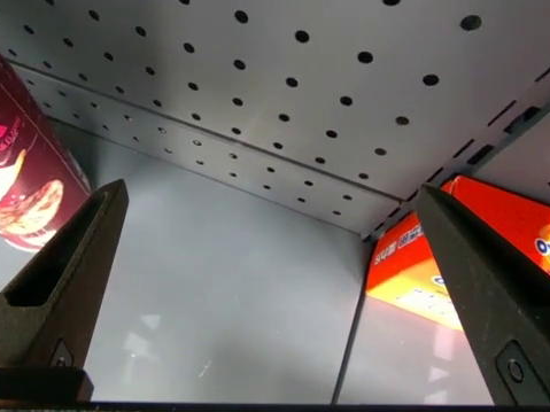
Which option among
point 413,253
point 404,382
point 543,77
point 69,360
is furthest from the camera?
point 404,382

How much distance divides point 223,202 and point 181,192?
0.031 meters

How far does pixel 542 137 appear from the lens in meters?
0.136

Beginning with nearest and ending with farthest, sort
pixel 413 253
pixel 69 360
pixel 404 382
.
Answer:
pixel 69 360 → pixel 413 253 → pixel 404 382

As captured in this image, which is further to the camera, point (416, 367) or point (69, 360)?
point (416, 367)

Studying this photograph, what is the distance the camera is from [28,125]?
0.162 metres

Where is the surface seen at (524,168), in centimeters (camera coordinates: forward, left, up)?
(15.2, -9.7, 1.5)

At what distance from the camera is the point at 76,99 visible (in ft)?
0.767

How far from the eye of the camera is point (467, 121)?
14.3 centimetres

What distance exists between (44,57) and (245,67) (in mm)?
132

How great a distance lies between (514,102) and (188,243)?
20.0 cm

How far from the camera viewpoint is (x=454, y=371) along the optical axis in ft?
0.787

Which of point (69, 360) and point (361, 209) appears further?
point (361, 209)

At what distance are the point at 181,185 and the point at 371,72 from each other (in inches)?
6.68

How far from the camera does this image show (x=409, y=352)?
24.2 cm

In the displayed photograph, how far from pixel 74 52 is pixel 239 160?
107mm

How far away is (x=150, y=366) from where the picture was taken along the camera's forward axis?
23.0cm

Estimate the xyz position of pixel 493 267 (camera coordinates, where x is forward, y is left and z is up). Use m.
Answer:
(0.088, -0.049, -0.014)

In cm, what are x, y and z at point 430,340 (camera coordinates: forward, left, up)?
(24.5, -9.8, -8.6)

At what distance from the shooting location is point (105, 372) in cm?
22.6

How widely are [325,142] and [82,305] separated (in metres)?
0.133

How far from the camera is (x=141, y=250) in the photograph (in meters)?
0.256
